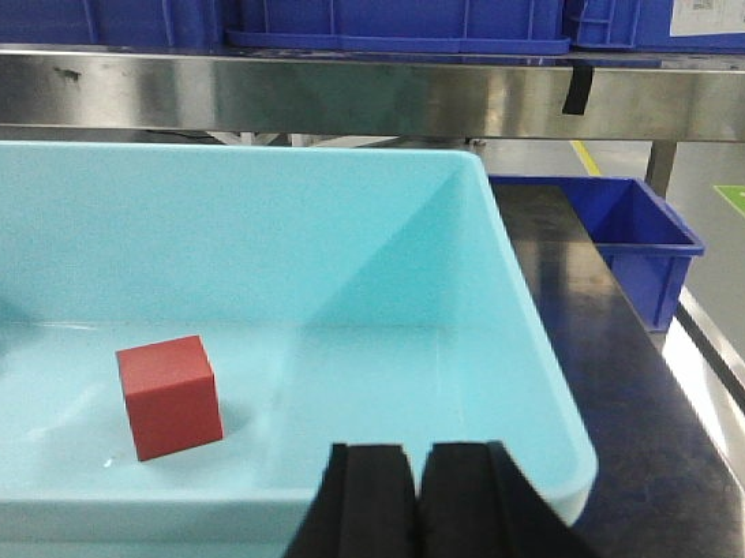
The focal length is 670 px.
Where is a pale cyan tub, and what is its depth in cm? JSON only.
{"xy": [532, 341], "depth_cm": 19.2}
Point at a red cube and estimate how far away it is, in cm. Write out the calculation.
Location: (172, 397)
Edges: (159, 342), (184, 450)
Span in pixels = sqrt((184 - 159)^2 + (450 - 342)^2) = 111 px
Real span ≈ 4.8 cm
Depth = focal length * real span / span in pixels = 670 * 4.8 / 111 = 29.0 cm
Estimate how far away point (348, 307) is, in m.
0.38
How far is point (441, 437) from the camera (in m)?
0.30
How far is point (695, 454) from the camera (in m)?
0.30
